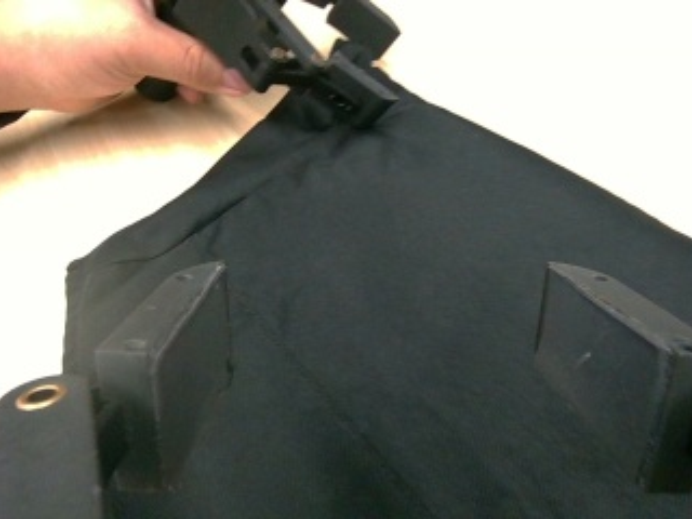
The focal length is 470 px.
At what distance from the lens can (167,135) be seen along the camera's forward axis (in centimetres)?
26.7

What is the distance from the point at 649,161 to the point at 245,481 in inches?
8.74

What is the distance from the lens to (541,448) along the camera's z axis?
151 mm

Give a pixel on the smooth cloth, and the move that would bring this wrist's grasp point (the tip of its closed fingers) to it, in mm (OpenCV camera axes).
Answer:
(405, 217), offset (18, -25, 97)

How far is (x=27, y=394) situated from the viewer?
6.1cm

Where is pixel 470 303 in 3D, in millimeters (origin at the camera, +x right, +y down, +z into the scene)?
(48, 17, 182)

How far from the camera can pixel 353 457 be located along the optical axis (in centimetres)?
15.5

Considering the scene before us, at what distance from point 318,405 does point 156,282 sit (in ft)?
0.295

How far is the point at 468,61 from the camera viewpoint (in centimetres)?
27.6

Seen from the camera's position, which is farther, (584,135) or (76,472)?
(584,135)

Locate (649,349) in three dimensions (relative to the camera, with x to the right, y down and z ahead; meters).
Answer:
(0.044, 0.013, 0.068)

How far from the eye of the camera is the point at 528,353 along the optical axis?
6.67 inches

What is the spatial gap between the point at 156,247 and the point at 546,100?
212 mm

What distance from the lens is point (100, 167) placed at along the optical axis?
256 mm

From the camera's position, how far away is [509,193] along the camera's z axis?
21.2 centimetres

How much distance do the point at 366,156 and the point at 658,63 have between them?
17.6 cm

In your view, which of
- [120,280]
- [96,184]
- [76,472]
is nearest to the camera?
[76,472]

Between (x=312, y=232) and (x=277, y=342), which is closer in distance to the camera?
(x=277, y=342)
